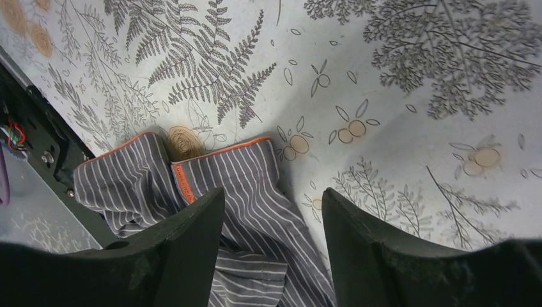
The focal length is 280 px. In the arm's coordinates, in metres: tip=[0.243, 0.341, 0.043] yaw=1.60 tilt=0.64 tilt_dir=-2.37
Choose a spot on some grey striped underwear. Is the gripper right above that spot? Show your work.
Grey striped underwear: at (138, 188)
Spot straight below the gripper: (297, 165)
Error right in the picture ~ -0.117 m
Error up in the picture ~ -0.030 m
Picture right, in the arm's axes = (cos(yaw), sin(yaw)) = (cos(1.60), sin(1.60)) = (-0.029, 1.000)
Picture up, in the arm's axes = (-sin(yaw), cos(yaw)) = (-1.000, -0.029)
Move = error right * picture right + error up * picture up = -0.117 * (-0.029, 1.000) + (-0.030) * (-1.000, -0.029) = (0.033, -0.116) m
Goal = tip + move = (0.243, 0.341) + (0.033, -0.116) = (0.276, 0.225) m
Length of the move = sqrt(0.033**2 + (-0.116)**2) = 0.121 m
Lined up (within 0.02 m)? 0.121 >= 0.02, so no
